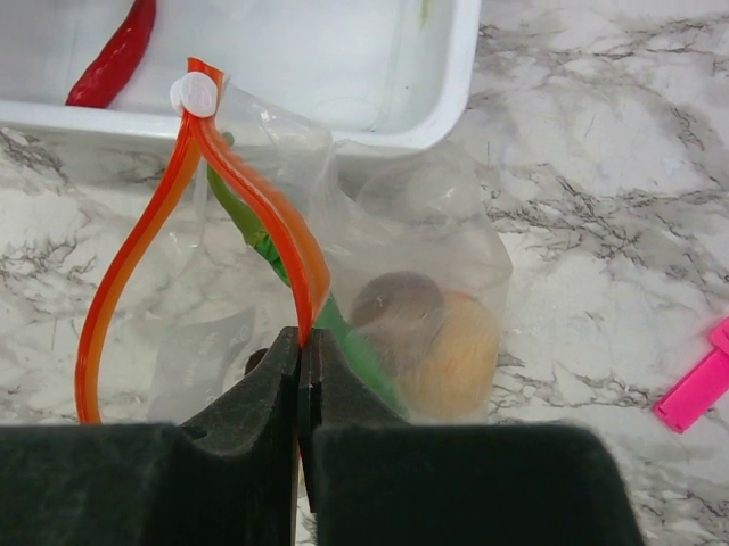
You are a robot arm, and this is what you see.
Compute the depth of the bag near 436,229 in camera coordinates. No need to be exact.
Looking through the camera, the bag near 436,229 is about 397 millimeters away.
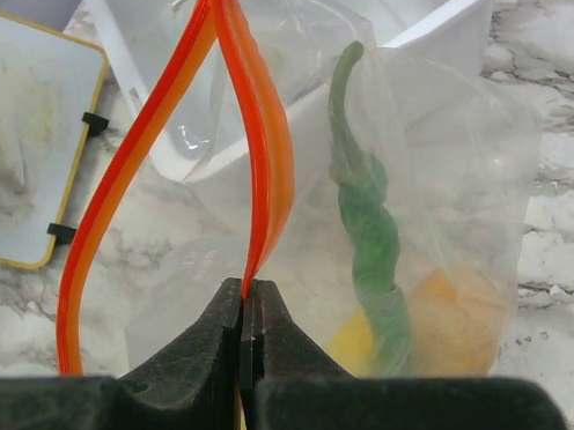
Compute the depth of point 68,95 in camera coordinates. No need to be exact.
Looking through the camera, point 68,95 is about 613 millimeters away.
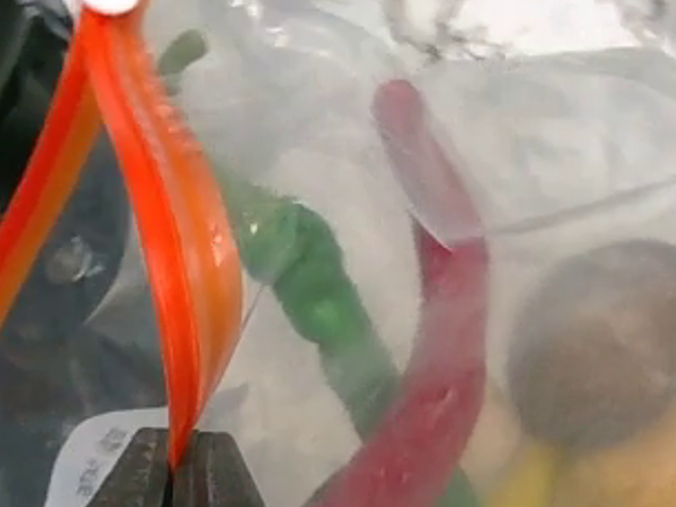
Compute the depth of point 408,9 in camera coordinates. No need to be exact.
Looking through the camera, point 408,9 is about 546 millimeters away.
